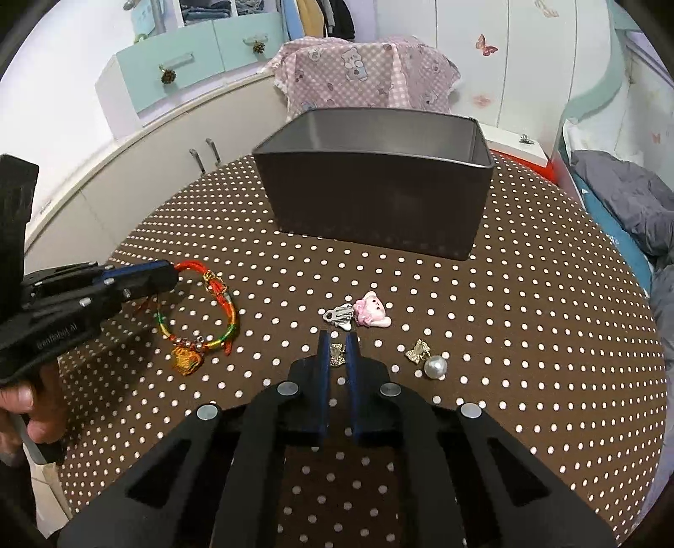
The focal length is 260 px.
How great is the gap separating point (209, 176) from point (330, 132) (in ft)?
0.561

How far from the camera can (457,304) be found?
0.135 metres

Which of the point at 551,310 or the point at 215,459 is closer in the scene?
the point at 215,459

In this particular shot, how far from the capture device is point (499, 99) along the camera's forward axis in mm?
959

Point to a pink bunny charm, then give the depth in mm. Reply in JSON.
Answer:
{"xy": [373, 312], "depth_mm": 133}

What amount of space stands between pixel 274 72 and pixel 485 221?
97.7 cm

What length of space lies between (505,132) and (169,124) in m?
1.515

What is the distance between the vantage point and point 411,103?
0.705 meters

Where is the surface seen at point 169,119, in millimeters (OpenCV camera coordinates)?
(-463, -429, 516)

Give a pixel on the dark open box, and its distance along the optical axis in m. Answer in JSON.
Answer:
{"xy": [375, 194], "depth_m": 0.138}

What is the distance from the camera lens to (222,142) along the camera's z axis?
2.319ft

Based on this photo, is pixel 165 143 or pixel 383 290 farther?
pixel 165 143

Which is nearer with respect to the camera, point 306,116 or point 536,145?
point 306,116

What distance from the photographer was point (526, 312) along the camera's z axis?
12.3 cm

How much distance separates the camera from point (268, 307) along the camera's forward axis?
0.150 metres

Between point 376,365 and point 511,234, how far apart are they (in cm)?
15.0

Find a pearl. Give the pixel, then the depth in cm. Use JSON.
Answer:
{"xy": [436, 367], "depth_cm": 10.9}

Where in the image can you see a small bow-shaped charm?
(336, 353)

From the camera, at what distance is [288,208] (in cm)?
17.0

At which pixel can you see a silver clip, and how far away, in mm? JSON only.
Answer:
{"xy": [337, 316], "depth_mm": 136}

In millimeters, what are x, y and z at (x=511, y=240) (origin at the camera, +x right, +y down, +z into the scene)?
(129, -25, 159)

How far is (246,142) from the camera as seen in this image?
2.609ft
